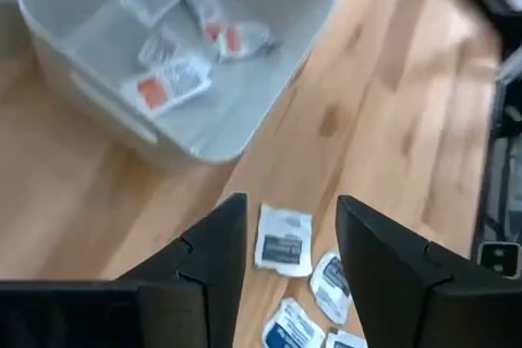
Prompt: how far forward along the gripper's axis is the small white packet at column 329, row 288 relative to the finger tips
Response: about 6.0 inches

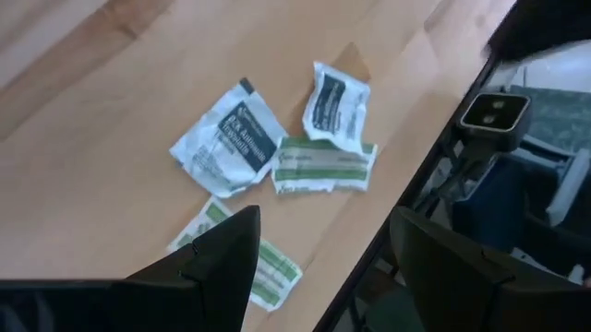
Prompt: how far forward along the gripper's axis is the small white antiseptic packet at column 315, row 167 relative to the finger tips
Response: about 3.4 inches

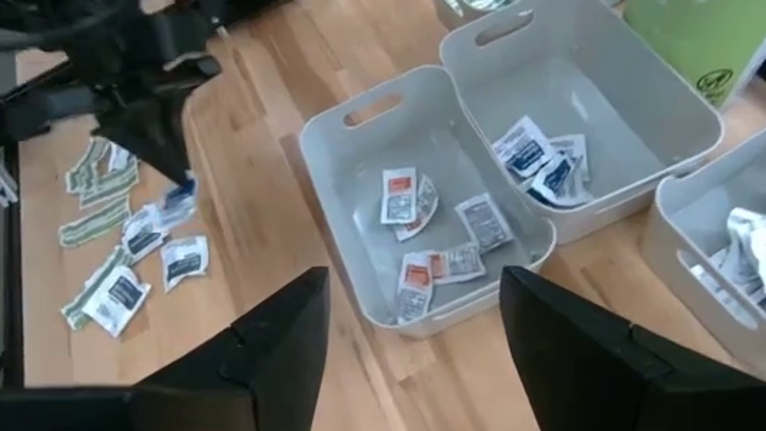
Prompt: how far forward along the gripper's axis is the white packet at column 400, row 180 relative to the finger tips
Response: about 12.4 inches

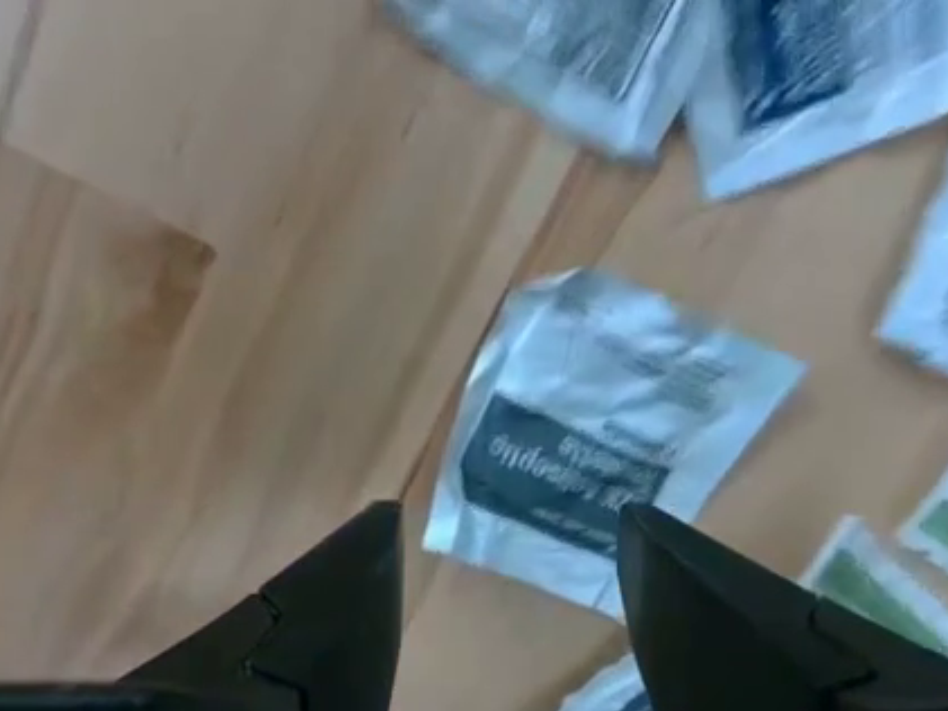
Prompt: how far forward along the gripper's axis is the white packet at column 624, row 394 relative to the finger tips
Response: about 0.7 inches

